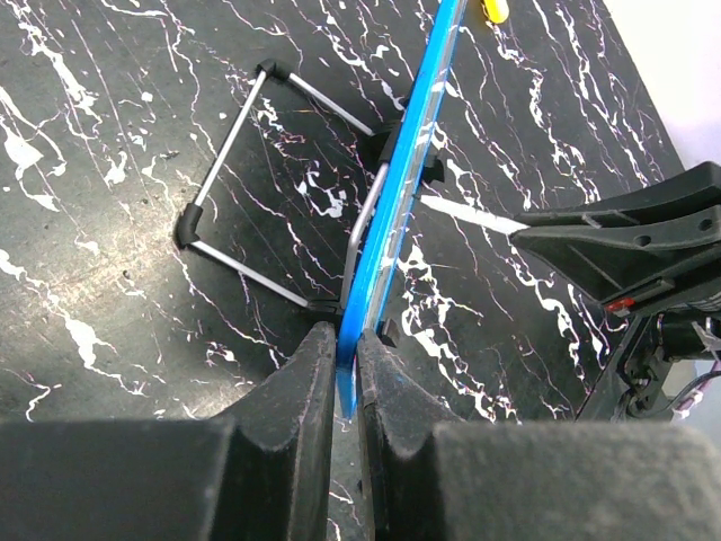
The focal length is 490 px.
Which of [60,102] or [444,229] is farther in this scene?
[444,229]

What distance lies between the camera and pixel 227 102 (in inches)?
13.14

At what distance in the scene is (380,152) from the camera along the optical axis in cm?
39.6

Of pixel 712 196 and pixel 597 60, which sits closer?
pixel 712 196

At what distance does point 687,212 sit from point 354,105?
0.25 m

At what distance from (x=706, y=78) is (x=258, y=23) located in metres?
0.61

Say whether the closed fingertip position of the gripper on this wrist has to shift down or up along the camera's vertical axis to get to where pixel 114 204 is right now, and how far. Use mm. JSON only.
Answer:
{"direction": "up", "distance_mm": 58}

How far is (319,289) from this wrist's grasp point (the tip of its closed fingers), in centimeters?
20.6

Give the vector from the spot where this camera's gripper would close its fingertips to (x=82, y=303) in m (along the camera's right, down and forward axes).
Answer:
(-0.152, 0.000, 0.121)

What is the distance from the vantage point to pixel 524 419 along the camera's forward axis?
0.45 metres

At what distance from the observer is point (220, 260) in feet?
1.03

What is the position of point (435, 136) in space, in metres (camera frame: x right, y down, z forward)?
(0.067, -0.119, 0.437)

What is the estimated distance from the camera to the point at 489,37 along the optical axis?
49.7 centimetres

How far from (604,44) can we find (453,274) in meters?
0.42

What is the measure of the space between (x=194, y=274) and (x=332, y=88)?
185mm

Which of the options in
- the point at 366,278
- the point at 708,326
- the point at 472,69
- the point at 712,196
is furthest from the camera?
the point at 708,326

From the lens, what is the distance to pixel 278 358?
0.33m

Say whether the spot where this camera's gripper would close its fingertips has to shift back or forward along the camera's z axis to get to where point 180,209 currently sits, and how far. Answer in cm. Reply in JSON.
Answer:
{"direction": "forward", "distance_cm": 15.8}

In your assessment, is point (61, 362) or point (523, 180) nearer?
point (61, 362)

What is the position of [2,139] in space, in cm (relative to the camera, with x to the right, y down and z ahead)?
(-19.5, -7.2, 26.0)

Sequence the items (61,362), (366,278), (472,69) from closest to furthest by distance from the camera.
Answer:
(366,278) < (61,362) < (472,69)

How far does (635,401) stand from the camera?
54.7 cm

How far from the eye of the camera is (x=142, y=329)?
0.935 feet

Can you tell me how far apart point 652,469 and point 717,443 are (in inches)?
30.84

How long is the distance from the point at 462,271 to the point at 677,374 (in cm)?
35.7

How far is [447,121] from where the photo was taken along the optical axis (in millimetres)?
448

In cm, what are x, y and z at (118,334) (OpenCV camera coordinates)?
(-14.0, 3.7, 27.8)
